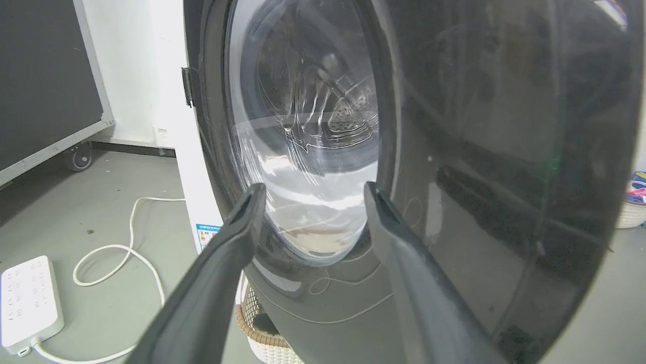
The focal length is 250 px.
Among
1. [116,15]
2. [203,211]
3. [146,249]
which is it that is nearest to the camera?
[203,211]

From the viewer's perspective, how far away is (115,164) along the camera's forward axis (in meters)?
1.010

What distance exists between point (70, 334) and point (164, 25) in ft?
2.062

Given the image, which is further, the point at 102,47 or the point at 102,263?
the point at 102,47

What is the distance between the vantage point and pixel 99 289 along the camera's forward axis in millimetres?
558

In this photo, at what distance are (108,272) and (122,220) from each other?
0.212 m

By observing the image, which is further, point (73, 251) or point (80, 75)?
point (80, 75)

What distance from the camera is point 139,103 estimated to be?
3.240ft

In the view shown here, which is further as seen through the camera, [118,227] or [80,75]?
[80,75]

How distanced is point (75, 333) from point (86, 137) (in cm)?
80.0

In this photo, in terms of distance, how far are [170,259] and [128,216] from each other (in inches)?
10.42

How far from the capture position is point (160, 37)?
37.5cm

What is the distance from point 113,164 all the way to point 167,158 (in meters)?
0.209

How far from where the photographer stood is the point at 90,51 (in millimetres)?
871

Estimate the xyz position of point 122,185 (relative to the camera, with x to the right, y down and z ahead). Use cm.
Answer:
(-75.5, -2.1, 89.5)

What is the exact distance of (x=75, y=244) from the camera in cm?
65.7

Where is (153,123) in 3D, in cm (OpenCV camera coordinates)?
(-72.9, -29.0, 102.8)

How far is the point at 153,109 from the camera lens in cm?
100.0

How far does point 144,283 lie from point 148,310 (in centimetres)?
8.0

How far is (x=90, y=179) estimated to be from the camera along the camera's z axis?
90.7 centimetres

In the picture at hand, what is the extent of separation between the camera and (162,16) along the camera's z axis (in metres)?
0.364

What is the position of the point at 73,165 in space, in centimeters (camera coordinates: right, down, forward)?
(-99.3, -10.4, 92.7)

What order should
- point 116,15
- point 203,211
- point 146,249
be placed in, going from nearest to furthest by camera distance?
point 203,211 → point 146,249 → point 116,15
